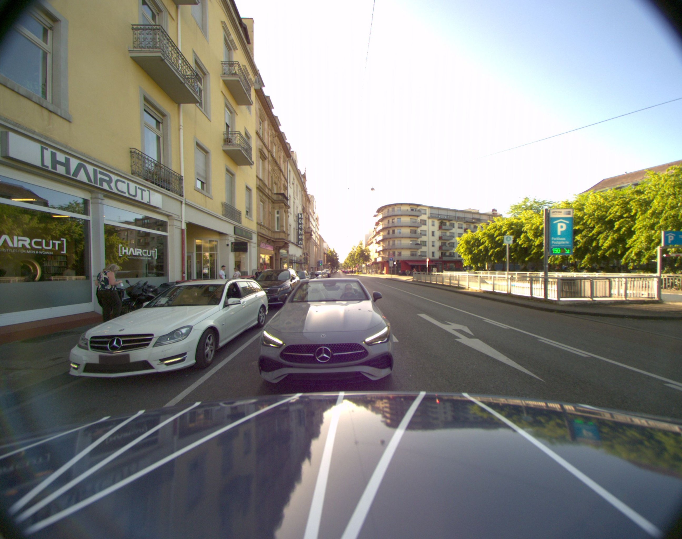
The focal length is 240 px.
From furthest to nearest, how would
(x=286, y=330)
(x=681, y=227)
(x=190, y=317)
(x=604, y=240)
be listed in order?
(x=604, y=240), (x=681, y=227), (x=190, y=317), (x=286, y=330)

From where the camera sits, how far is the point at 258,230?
768 inches

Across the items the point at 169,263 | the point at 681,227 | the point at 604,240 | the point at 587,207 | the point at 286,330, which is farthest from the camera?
the point at 587,207

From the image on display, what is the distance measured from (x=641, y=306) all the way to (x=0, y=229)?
942 inches

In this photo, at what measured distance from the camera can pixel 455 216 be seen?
6834 cm

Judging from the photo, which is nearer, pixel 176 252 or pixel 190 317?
pixel 190 317

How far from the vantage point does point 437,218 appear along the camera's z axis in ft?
213

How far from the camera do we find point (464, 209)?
78426 mm

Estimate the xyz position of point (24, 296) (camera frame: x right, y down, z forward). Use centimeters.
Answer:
(-696, 53, 524)

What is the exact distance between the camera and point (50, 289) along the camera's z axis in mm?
5733

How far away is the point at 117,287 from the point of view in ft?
20.7

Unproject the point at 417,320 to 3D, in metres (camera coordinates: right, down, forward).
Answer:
(2.37, 1.54, 7.55)

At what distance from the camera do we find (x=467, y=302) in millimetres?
12083

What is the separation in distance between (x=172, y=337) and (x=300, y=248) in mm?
36961

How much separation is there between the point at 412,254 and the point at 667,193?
4830cm

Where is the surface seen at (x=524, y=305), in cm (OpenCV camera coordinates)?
(791, 146, 1040)

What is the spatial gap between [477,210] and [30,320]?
297ft

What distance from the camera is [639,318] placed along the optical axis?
7388 millimetres

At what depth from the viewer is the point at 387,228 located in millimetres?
63257

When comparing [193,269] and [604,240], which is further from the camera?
[604,240]

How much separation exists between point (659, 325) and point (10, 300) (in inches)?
647

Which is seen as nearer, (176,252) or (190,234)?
(176,252)

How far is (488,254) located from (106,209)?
1344 inches
